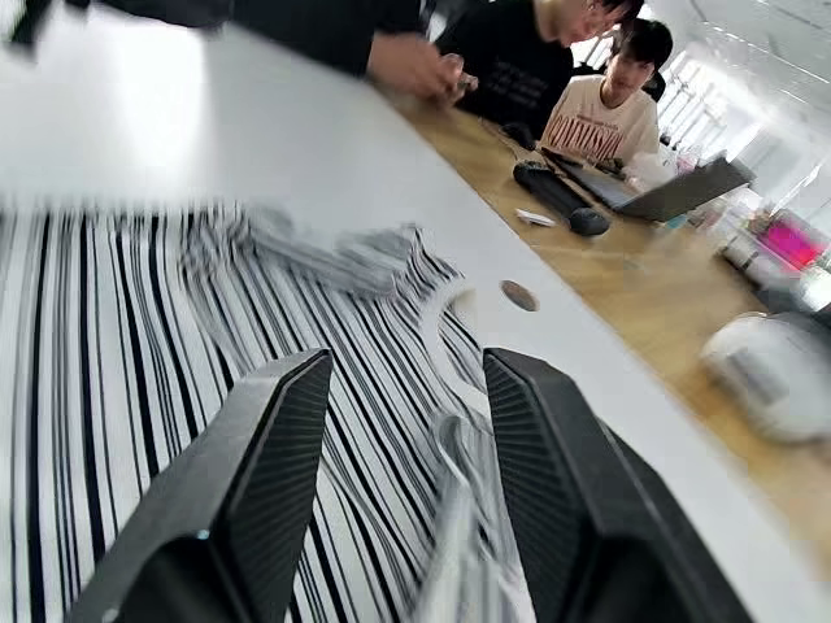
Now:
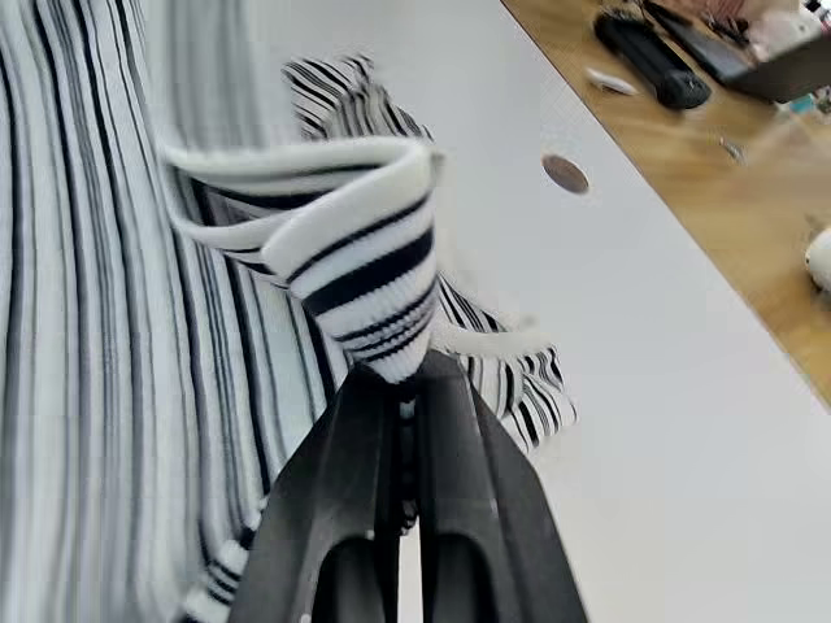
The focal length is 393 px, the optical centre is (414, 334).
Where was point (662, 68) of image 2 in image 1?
[570, 203]
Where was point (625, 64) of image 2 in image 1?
[540, 201]
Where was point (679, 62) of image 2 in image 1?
[580, 197]
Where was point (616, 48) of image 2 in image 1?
[531, 190]
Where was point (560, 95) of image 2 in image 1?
[501, 231]
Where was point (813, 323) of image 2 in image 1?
[727, 404]
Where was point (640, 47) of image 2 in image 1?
[550, 188]
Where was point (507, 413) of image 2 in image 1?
hidden
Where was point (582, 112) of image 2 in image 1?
[520, 243]
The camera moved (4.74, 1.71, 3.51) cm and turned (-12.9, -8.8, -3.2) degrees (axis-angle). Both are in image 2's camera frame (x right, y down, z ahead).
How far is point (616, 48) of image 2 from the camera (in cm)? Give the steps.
Same point in image 1: (531, 190)
Lens distortion: small
Without the rotation = (531, 190) rotated by (12.9, 8.8, 3.2) degrees = (633, 74)
Parallax in y = 74 - 48 = 26 px
Pixels from centre = 74 - 334 = -260 px
Depth = (focal length × move down - pixels from centre × move ahead) / parallax = (393 × 1.71 - (-260) × 3.51) / 26 = (672.03 - (-912.6)) / 26 = 1584.63 / 26 = 60.9 cm
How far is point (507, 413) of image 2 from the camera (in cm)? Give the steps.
Same point in image 1: hidden, so can't triangulate
Estimated depth ≈ 19.4 cm
